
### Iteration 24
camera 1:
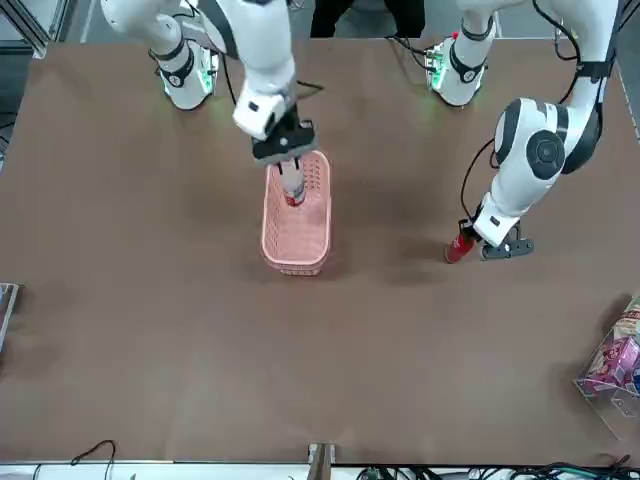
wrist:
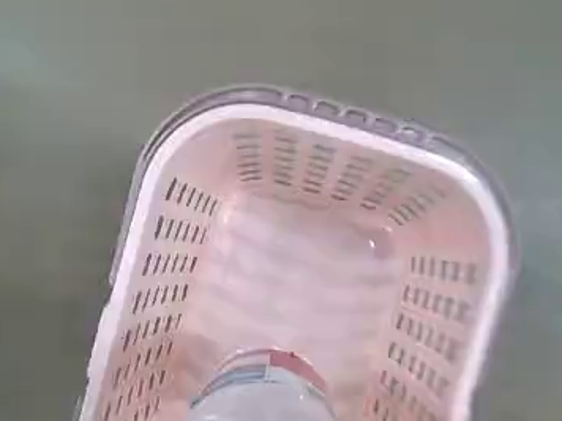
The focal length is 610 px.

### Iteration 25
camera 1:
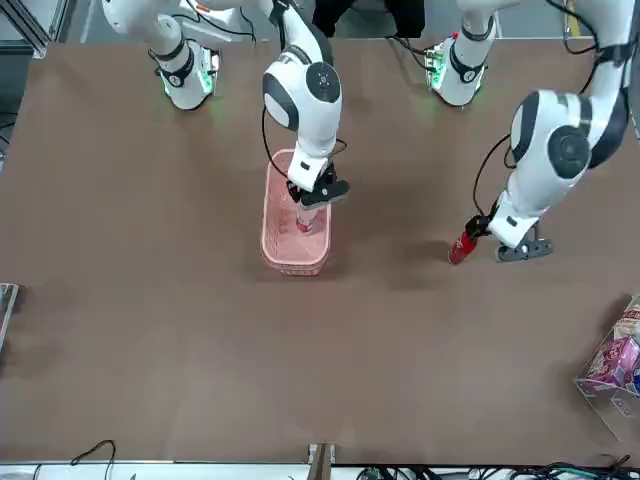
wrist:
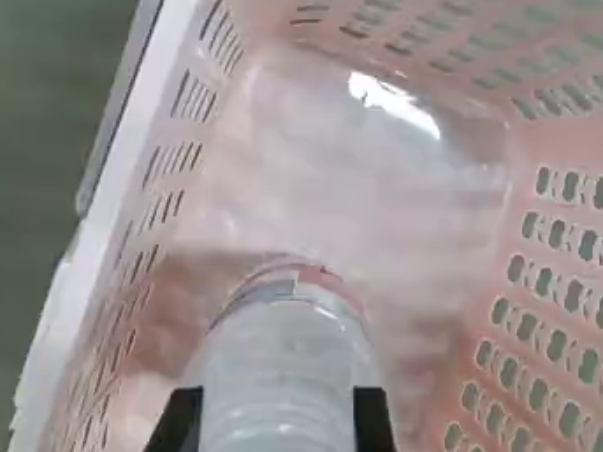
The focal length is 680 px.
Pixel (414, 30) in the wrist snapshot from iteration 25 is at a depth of 27.3 cm.
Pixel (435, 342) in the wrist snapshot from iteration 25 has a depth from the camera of 35.2 cm.

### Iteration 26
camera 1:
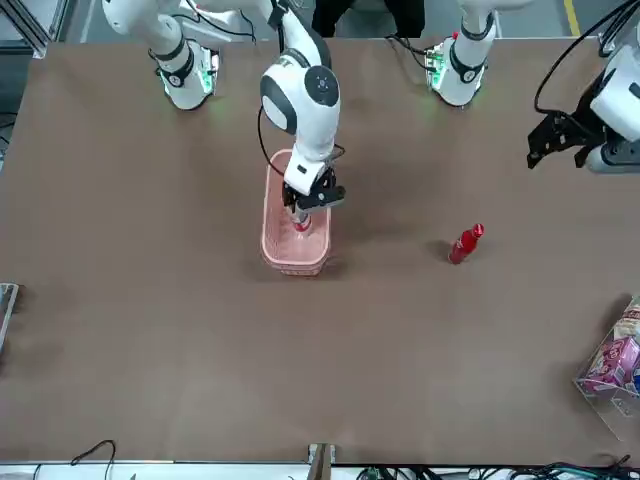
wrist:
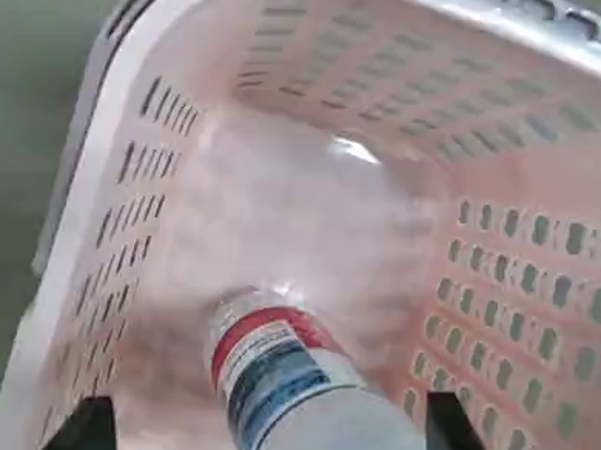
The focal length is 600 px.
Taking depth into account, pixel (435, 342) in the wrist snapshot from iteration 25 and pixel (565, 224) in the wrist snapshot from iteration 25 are 9.4 cm apart.
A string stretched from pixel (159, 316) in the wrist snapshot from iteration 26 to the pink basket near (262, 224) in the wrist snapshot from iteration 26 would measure 7.7 cm.
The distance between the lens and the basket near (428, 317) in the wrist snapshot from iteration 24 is 38.6 cm.
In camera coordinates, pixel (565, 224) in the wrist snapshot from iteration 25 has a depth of 29.7 cm.
